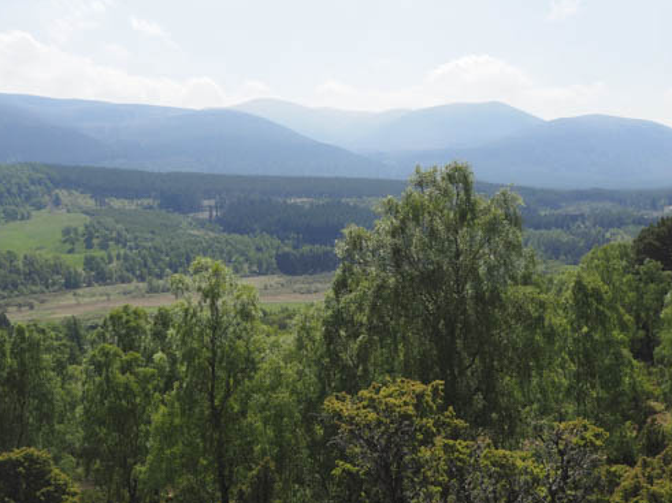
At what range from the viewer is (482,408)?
20.8 m

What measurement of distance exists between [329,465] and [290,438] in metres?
2.73

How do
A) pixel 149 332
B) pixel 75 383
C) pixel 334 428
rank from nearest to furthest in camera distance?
pixel 334 428 < pixel 149 332 < pixel 75 383

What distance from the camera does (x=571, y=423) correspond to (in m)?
11.4

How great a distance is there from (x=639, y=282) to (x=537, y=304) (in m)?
32.6

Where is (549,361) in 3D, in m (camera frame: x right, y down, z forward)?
(8.73, 4.52, 24.27)

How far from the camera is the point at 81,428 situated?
2819 centimetres

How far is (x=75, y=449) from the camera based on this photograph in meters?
32.9

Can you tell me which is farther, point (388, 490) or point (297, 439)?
point (297, 439)

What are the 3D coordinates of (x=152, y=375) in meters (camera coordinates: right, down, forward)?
(-7.89, 5.42, 26.98)

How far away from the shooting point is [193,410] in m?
24.2

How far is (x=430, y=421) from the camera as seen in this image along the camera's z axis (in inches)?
457

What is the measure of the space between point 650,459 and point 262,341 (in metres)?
14.7

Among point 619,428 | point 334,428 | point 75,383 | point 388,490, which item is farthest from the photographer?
point 75,383

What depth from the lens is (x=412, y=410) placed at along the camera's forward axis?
431 inches

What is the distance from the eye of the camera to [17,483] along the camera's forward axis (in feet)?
45.5

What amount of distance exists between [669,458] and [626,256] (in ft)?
133

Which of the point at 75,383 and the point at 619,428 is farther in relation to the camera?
the point at 75,383

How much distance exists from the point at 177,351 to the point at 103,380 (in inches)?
160

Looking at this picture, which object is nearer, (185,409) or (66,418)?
(185,409)

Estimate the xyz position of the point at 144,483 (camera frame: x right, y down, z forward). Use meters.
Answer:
(-7.84, 9.60, 25.47)

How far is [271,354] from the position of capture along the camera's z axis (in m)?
25.1

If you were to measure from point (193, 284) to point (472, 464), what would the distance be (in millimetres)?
14936
